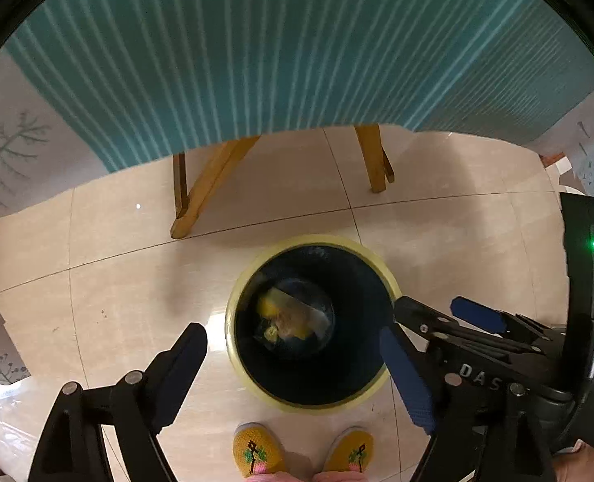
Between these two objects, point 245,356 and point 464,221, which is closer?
point 245,356

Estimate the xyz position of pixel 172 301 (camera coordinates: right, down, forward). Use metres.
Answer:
(-0.276, 0.132, 0.496)

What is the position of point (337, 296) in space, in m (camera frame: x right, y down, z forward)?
(0.079, 0.109, 0.483)

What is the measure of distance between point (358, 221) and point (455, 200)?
0.381 meters

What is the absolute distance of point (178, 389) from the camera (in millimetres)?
80

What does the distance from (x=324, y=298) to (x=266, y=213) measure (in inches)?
9.19

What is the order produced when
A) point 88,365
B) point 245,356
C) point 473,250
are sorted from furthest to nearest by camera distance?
point 473,250 > point 88,365 > point 245,356

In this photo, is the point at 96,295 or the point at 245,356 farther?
the point at 96,295

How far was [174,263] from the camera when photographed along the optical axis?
0.518 metres

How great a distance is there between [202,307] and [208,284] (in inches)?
2.06

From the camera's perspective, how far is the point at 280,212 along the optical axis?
0.584 meters

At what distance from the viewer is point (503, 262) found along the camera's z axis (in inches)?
26.49

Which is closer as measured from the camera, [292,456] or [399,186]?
[292,456]

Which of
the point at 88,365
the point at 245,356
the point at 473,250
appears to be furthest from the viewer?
the point at 473,250

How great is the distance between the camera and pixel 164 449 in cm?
39.1

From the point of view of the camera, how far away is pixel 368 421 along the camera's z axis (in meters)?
0.488

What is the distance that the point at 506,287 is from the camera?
0.651m

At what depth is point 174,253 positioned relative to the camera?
523 mm

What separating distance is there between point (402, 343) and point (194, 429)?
0.584 m

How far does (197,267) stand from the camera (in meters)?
0.524

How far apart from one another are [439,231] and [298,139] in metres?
0.475

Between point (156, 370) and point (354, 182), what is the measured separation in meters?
0.631

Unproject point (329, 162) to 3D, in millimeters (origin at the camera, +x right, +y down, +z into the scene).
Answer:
(85, -210, 640)
